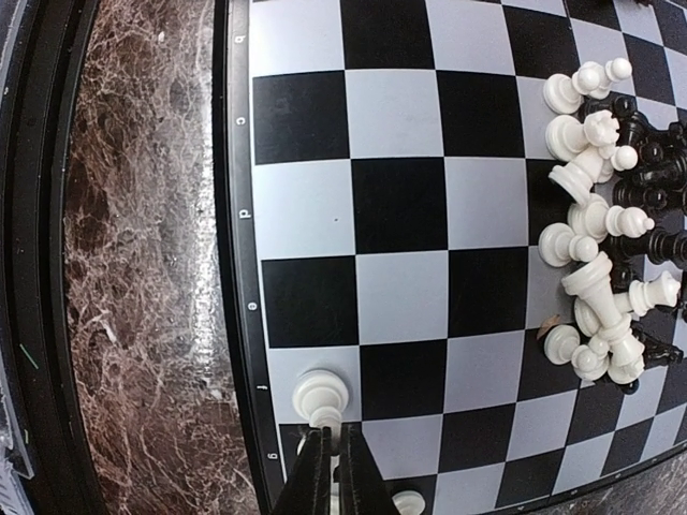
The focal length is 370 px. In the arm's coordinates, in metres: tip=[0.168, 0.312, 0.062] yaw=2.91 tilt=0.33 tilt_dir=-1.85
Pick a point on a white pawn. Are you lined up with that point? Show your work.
White pawn: pixel (561, 246)
Going straight down, the gripper lands at: (334, 410)
Offset right in the image ≈ 0.078 m
Offset up in the image ≈ 0.053 m
Image right, in the arm's axes = (cos(yaw), sin(yaw)) = (cos(2.91), sin(2.91)) = (-0.973, 0.230)
Image up, in the arm's axes = (-sin(yaw), cos(yaw)) = (-0.230, -0.973)
Move = offset right * image right + offset up * image up = 0.078 * (-0.973, 0.230) + 0.053 * (-0.230, -0.973) = (-0.088, -0.034) m
Target = tip + move = (0.168, 0.312) + (-0.088, -0.034) = (0.080, 0.278) m
Length of the move = sqrt((-0.088)^2 + (-0.034)^2) = 0.094 m
Lined up (within 0.02 m)? 0.094 >= 0.02, so no
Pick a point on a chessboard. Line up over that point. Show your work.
Chessboard: pixel (397, 195)
Going straight down, the gripper lands at: (334, 410)
Offset right in the image ≈ 0.021 m
Offset up in the image ≈ 0.070 m
Image right, in the arm's axes = (cos(yaw), sin(yaw)) = (cos(2.91), sin(2.91)) = (-0.973, 0.230)
Image up, in the arm's axes = (-sin(yaw), cos(yaw)) = (-0.230, -0.973)
Move = offset right * image right + offset up * image up = 0.021 * (-0.973, 0.230) + 0.070 * (-0.230, -0.973) = (-0.037, -0.063) m
Target = tip + move = (0.168, 0.312) + (-0.037, -0.063) = (0.131, 0.249) m
Length of the move = sqrt((-0.037)^2 + (-0.063)^2) = 0.073 m
Lined up already (within 0.02 m)? 0.073 >= 0.02, so no
